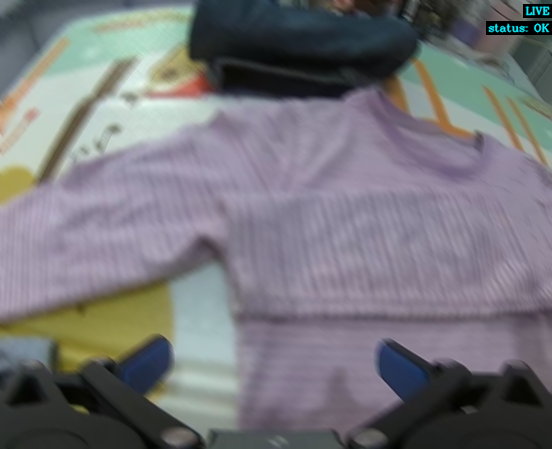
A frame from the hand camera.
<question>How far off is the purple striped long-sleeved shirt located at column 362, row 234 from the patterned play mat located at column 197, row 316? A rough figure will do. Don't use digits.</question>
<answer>fourteen centimetres</answer>
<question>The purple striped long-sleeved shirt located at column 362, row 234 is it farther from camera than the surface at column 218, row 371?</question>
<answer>yes</answer>
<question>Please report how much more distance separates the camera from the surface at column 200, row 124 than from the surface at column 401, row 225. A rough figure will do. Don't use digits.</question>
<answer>five centimetres</answer>
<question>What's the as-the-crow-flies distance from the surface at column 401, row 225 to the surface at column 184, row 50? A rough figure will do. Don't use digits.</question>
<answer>thirty-eight centimetres</answer>
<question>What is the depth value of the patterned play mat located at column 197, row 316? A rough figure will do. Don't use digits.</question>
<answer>twenty-two centimetres</answer>
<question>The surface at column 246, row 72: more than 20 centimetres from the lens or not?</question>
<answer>yes</answer>
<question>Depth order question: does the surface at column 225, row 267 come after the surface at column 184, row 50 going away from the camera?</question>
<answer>no</answer>
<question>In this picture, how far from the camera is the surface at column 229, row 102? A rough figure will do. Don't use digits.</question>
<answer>thirty-four centimetres</answer>
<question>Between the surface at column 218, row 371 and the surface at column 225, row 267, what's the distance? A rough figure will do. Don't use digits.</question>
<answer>eight centimetres</answer>
